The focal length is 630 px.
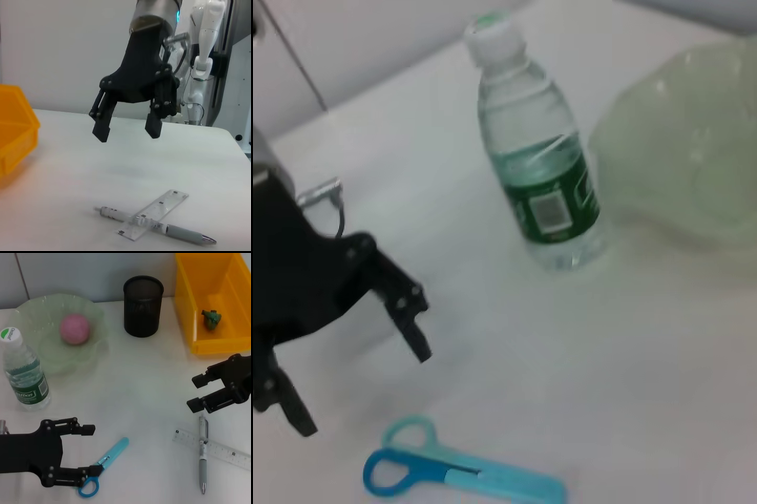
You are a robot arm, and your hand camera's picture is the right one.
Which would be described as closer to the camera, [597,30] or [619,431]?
[619,431]

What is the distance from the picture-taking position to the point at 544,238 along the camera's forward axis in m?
0.43

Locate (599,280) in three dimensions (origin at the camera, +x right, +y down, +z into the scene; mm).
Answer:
(64, 19, 439)

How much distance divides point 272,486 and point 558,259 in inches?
9.31

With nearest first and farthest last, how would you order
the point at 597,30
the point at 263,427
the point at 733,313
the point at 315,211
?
the point at 733,313 < the point at 263,427 < the point at 315,211 < the point at 597,30

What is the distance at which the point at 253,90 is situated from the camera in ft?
2.52

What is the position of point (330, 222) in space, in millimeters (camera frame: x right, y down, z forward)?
(-166, -29, 602)

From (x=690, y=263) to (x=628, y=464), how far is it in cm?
14.7

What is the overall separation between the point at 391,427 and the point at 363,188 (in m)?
0.30

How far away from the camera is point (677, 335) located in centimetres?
38.6

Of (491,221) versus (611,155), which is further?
(491,221)

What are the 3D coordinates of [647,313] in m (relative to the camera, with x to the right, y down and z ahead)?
(0.090, 0.039, 0.405)

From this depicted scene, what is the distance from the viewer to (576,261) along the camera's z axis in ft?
1.47

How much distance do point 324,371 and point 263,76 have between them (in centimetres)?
45.9

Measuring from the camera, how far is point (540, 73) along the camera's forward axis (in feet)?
1.24

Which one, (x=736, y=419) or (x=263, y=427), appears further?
(x=263, y=427)

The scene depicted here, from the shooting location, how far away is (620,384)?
0.37 m

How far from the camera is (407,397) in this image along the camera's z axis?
41.6 cm

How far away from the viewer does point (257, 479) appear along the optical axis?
1.331ft

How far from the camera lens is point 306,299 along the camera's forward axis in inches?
12.63

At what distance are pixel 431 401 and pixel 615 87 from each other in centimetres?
36.2

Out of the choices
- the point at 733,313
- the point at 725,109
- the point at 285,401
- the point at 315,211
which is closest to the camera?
the point at 285,401

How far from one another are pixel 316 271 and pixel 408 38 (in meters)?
0.56
